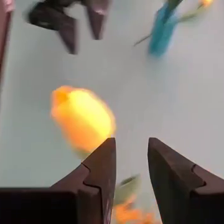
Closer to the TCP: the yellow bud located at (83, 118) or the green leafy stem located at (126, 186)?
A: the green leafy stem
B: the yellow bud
B
